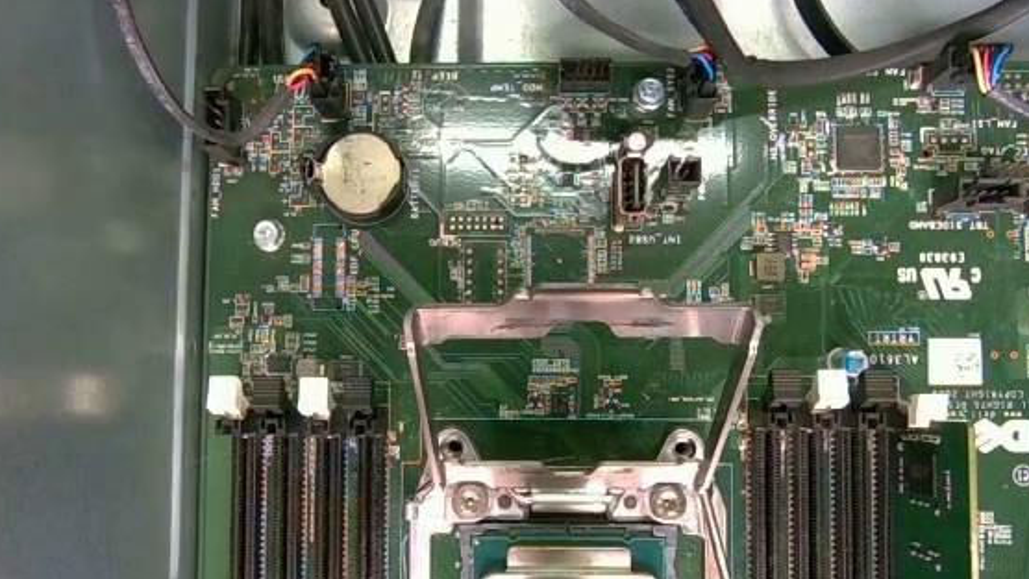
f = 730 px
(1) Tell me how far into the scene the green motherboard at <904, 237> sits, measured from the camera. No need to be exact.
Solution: 179 millimetres
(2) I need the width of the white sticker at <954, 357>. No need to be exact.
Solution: 13 millimetres
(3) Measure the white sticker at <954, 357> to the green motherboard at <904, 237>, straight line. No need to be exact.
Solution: 32 millimetres
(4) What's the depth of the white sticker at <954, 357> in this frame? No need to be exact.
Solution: 177 millimetres
